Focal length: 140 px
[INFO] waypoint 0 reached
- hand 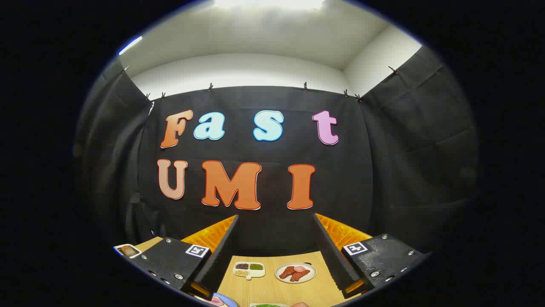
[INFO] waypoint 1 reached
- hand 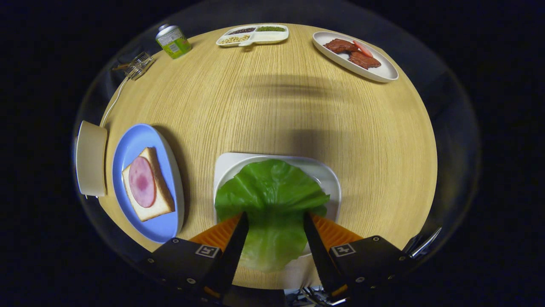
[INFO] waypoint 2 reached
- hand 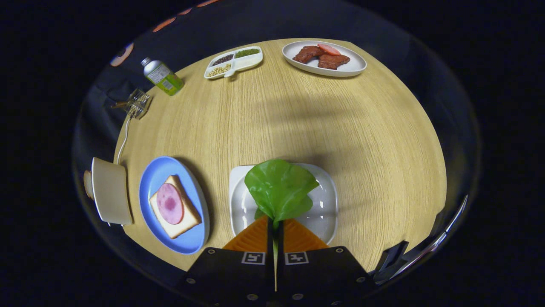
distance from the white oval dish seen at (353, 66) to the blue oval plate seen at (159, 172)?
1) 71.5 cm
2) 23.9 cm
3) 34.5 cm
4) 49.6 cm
4) 49.6 cm
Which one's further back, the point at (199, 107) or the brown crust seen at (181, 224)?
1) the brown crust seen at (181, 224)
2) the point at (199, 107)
2) the point at (199, 107)
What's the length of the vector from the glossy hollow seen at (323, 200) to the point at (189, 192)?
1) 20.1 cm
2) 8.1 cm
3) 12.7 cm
1) 20.1 cm
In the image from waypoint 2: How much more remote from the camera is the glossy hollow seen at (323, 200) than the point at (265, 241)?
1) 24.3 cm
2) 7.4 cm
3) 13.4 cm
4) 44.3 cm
2) 7.4 cm
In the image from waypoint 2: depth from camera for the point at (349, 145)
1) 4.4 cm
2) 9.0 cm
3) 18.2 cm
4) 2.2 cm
3) 18.2 cm
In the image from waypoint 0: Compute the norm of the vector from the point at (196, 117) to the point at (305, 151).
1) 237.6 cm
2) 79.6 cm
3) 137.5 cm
2) 79.6 cm
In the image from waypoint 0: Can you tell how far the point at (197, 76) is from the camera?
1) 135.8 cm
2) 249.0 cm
1) 135.8 cm
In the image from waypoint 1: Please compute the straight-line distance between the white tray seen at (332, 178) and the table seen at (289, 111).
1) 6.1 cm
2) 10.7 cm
2) 10.7 cm
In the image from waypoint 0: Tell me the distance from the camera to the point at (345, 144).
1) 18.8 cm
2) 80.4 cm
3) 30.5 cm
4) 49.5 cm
2) 80.4 cm
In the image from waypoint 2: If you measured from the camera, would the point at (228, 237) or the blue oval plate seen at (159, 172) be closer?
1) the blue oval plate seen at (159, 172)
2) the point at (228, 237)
2) the point at (228, 237)
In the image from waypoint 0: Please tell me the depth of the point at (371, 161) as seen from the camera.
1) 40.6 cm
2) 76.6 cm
2) 76.6 cm
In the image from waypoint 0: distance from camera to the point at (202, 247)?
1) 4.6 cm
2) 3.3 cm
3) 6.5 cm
3) 6.5 cm
